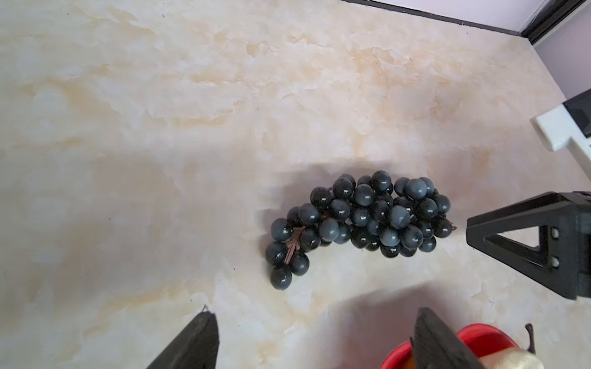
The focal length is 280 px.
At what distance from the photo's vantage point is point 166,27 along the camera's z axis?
1.000 feet

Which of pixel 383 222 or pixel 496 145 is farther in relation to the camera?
pixel 496 145

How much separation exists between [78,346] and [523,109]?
0.645 meters

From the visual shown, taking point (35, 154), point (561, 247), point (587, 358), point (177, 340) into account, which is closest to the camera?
point (177, 340)

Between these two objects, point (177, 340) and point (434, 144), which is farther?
point (434, 144)

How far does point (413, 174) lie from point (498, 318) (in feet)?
0.549

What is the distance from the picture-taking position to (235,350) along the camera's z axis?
219 mm

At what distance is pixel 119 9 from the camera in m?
0.296

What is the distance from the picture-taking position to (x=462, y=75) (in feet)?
1.465

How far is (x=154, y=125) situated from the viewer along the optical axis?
0.860 ft

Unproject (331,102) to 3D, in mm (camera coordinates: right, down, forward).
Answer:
(45, -95, 337)

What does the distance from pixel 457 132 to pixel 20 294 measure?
473mm

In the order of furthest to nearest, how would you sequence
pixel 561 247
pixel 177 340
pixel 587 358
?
pixel 587 358 → pixel 561 247 → pixel 177 340

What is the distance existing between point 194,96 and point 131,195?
10.8 centimetres

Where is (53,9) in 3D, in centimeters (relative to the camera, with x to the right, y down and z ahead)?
(-23.0, -15.7, 27.4)

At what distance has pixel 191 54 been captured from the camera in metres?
0.302

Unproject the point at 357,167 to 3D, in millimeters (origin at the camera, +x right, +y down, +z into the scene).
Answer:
(71, -19, 313)

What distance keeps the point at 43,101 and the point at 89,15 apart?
0.332 ft

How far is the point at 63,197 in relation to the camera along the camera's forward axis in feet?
0.730

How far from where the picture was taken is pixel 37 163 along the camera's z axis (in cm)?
22.6

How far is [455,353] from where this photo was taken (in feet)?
0.239

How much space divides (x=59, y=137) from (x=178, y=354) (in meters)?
0.237

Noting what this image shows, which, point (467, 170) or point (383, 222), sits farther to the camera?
point (467, 170)
